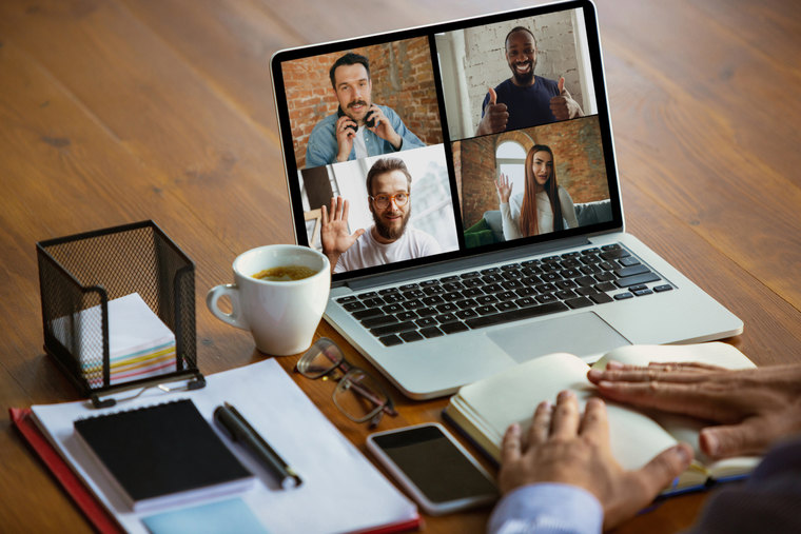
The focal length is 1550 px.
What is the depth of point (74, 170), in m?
1.73
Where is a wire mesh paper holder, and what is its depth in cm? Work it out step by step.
Pixel: (108, 281)
Opposite edges: (57, 239), (196, 387)
Apparent size = √((196 − 57)² + (387 − 239)²) = 203 px
True size ≈ 17.4 cm
Depth = focal length × true size ÷ apparent size = 1550 × 17.4 ÷ 203 = 132.9 cm
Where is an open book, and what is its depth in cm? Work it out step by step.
Pixel: (624, 421)
Opposite edges: (453, 396), (757, 459)
Apparent size = √((757 − 453)² + (459 − 396)²) = 310 px
True size ≈ 24.5 cm
Depth = focal length × true size ÷ apparent size = 1550 × 24.5 ÷ 310 = 122.5 cm
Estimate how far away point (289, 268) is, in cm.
135.2
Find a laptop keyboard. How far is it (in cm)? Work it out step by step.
Pixel: (504, 294)
Opposite edges: (346, 310), (652, 272)
Apparent size = √((652 − 346)² + (310 − 272)²) = 308 px
True size ≈ 28.3 cm
Depth = focal length × true size ÷ apparent size = 1550 × 28.3 ÷ 308 = 142.4 cm
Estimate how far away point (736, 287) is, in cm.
147.5
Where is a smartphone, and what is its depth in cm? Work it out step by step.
Pixel: (433, 468)
Opposite edges: (370, 434), (492, 501)
Apparent size = √((492 − 370)² + (501 − 434)²) = 139 px
True size ≈ 10.7 cm
Depth = focal length × true size ÷ apparent size = 1550 × 10.7 ÷ 139 = 119.3 cm
